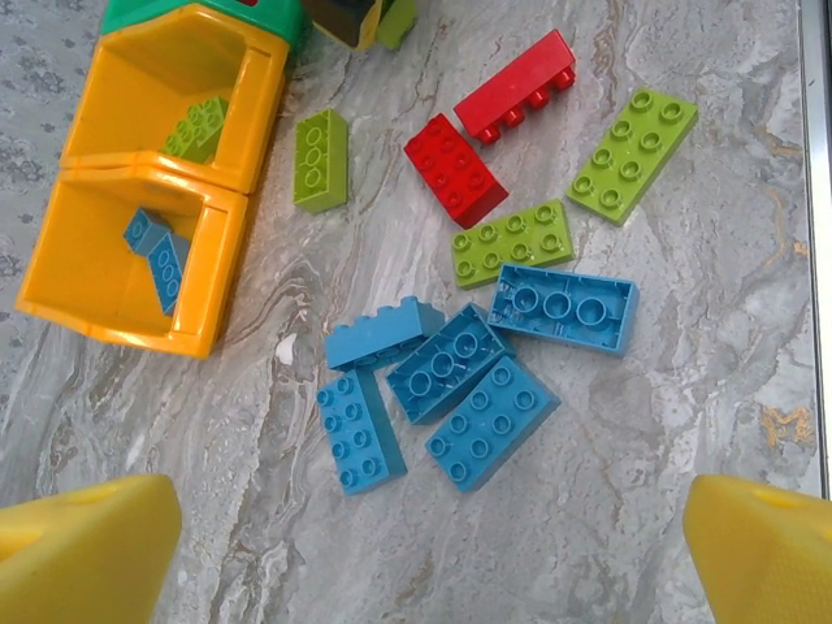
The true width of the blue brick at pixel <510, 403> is 3.4 cm.
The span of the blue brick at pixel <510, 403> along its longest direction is 6.4 cm.
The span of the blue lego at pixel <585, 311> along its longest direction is 6.5 cm.
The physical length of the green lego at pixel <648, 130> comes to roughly 6.2 cm.
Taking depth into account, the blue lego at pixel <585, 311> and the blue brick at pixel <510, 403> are 5.6 cm apart.
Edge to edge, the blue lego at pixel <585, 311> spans 3.2 cm.
